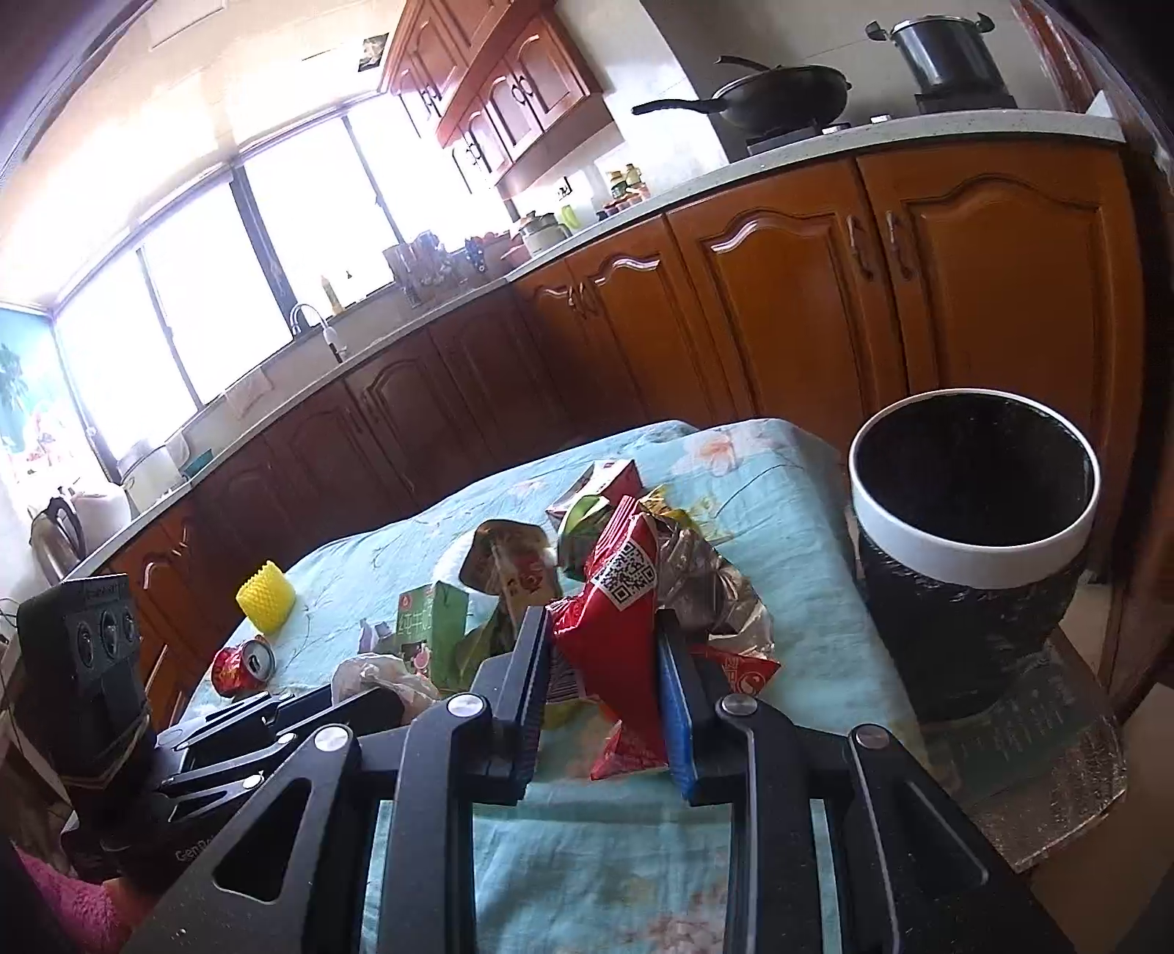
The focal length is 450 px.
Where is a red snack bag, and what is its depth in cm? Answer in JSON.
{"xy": [605, 624], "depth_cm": 11.1}
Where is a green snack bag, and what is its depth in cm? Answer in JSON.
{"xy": [430, 624], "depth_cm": 27.2}
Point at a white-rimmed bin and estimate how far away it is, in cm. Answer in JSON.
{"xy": [976, 488], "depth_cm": 28.6}
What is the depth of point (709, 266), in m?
0.79
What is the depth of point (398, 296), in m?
1.64
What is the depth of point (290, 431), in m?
1.21
